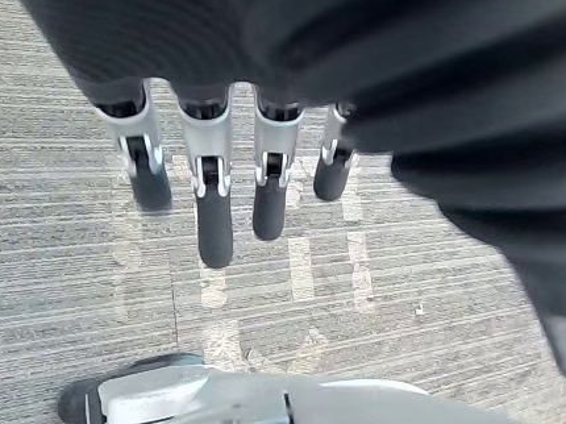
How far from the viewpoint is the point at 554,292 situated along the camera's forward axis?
0.073 m

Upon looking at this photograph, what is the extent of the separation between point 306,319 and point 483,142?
25.23 inches

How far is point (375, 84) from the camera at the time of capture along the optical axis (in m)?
0.064

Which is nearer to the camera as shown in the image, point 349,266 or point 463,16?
point 463,16

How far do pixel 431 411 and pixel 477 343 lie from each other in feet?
3.002

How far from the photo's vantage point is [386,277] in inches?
30.32

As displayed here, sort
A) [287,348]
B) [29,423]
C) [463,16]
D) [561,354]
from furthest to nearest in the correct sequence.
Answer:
1. [287,348]
2. [29,423]
3. [561,354]
4. [463,16]

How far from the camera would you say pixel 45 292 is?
0.544 metres

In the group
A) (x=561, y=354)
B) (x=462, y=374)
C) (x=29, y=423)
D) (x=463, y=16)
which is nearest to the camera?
(x=463, y=16)

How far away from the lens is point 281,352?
0.653 metres

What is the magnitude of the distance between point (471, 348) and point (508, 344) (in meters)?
0.146

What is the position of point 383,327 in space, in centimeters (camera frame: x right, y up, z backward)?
(18.8, -21.4, -75.3)

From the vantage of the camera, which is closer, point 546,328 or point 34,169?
point 546,328

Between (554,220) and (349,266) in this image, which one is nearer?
(554,220)

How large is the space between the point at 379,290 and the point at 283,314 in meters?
0.207

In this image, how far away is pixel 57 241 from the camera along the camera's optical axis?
552mm

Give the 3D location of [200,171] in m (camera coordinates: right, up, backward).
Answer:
(-0.032, 0.016, -0.152)

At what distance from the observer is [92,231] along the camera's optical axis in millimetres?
570

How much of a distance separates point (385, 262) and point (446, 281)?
185 mm

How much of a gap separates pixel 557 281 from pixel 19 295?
617 mm

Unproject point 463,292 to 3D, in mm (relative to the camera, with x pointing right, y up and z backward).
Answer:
(400, -178, -887)

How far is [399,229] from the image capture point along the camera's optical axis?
0.805 meters

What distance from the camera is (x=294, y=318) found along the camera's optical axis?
2.190ft
